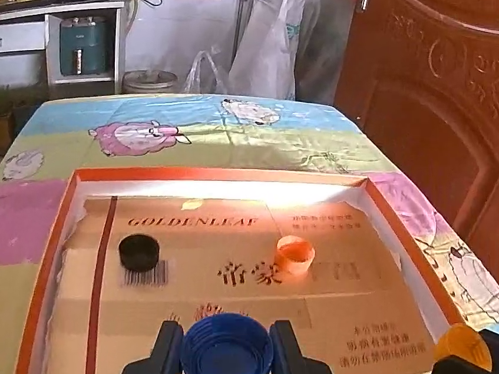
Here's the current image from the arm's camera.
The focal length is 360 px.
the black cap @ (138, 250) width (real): 2.9 cm.
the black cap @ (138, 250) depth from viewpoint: 25.8 cm.
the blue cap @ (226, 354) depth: 12.0 cm.
